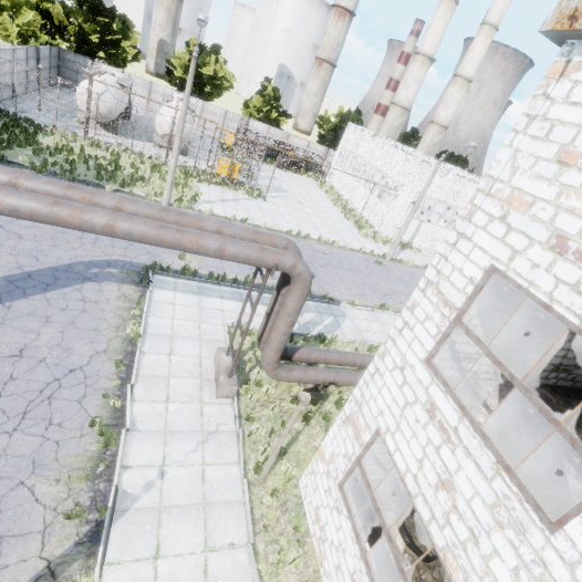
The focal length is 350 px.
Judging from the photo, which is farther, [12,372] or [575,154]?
[12,372]

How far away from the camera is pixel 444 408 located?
19.1 feet

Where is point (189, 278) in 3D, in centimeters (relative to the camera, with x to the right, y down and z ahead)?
(-463, -60, 1655)

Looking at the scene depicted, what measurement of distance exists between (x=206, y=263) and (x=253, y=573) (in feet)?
44.0

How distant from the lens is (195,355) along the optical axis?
12749 millimetres

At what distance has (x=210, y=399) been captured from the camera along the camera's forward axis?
11386 millimetres

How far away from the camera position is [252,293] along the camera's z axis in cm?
1751

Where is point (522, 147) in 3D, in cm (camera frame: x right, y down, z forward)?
(354, -219, 520)

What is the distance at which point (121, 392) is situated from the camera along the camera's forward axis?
10554 millimetres

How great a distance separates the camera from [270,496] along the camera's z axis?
31.0ft

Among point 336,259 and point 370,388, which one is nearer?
point 370,388

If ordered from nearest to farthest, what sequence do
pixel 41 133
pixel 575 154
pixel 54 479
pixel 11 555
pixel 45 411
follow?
pixel 575 154
pixel 11 555
pixel 54 479
pixel 45 411
pixel 41 133

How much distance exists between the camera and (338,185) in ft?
148

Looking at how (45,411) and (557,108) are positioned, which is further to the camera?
(45,411)

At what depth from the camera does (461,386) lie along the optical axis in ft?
26.8

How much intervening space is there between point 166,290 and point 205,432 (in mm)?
7026

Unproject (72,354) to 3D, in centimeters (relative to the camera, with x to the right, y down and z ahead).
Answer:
(-659, 192, 1107)

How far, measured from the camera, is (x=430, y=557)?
334 inches

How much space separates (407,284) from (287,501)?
64.6 feet

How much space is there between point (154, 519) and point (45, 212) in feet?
23.0

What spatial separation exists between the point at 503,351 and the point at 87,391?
36.2 feet

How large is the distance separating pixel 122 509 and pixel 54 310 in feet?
23.8

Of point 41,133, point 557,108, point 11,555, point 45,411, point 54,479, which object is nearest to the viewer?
point 557,108
